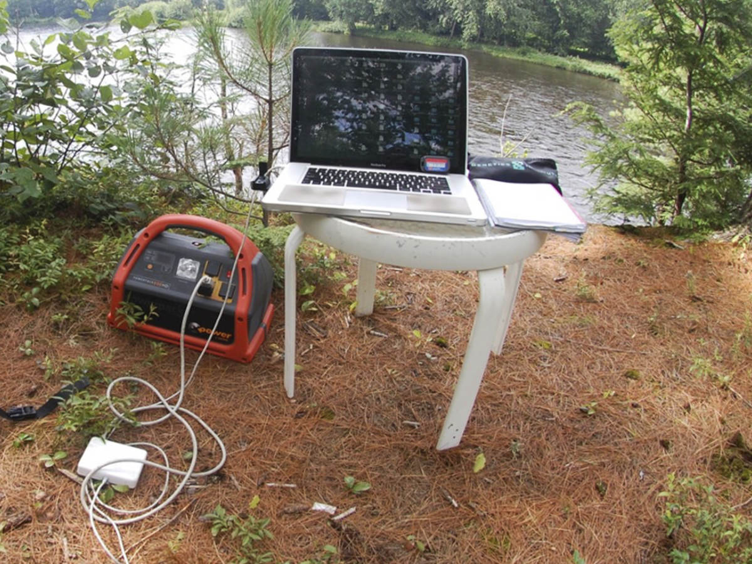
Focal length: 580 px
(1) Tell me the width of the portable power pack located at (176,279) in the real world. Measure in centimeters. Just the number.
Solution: 37.0
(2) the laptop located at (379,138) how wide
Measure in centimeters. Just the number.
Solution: 34.9
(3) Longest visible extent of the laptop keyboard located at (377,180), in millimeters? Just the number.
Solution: 276
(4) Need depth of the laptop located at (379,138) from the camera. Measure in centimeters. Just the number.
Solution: 116.6
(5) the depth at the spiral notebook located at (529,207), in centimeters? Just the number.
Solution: 107.4
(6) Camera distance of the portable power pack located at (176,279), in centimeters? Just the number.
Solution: 133.6
